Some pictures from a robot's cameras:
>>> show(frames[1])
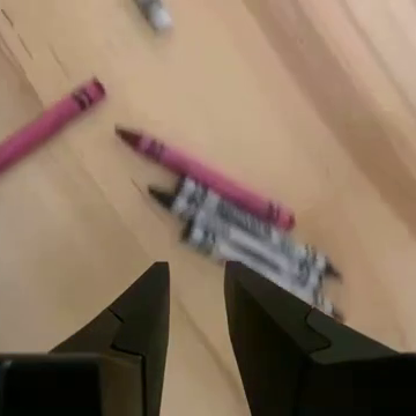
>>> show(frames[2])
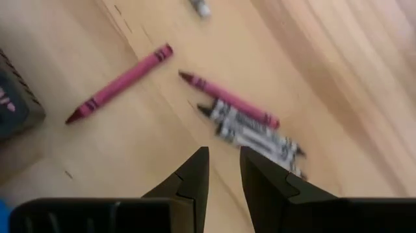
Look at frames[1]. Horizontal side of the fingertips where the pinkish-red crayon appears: left
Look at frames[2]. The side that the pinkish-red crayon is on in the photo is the left.
